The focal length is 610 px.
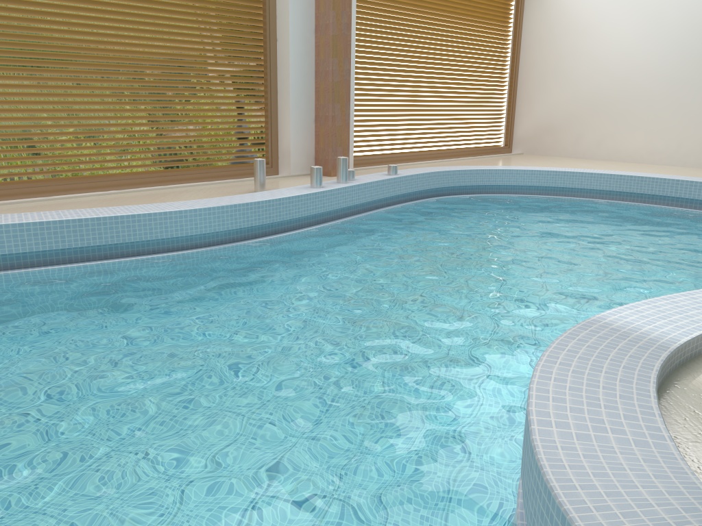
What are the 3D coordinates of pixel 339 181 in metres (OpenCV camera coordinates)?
(-0.12, -0.82, 6.08)

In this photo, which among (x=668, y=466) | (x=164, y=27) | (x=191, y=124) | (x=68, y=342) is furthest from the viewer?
(x=191, y=124)

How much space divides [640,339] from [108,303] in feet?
9.01

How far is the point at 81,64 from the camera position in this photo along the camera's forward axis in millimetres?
5699

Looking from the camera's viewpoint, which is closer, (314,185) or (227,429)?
(227,429)

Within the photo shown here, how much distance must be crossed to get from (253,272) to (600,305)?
2.21m

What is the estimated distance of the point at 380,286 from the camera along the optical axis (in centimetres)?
388

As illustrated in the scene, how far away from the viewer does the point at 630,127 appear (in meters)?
9.46

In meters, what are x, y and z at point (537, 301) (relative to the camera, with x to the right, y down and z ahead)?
(1.12, 0.23, 3.65)

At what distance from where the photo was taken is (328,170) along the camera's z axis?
723cm

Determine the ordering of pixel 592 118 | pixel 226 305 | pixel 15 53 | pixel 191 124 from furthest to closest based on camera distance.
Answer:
pixel 592 118
pixel 191 124
pixel 15 53
pixel 226 305

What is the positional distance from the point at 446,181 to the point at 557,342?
5472 millimetres

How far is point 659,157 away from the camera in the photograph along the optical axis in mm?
9247

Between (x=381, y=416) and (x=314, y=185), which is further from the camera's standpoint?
(x=314, y=185)

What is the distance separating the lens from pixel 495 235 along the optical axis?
540cm

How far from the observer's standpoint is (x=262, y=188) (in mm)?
5906

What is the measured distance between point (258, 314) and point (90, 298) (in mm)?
1045

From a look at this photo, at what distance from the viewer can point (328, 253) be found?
15.4 feet

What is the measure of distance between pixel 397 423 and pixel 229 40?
18.7 ft

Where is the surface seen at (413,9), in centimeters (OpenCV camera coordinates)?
(90, -365, 873)

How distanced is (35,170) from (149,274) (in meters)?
11.1

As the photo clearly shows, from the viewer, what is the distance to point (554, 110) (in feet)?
33.7

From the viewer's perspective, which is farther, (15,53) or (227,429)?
(15,53)
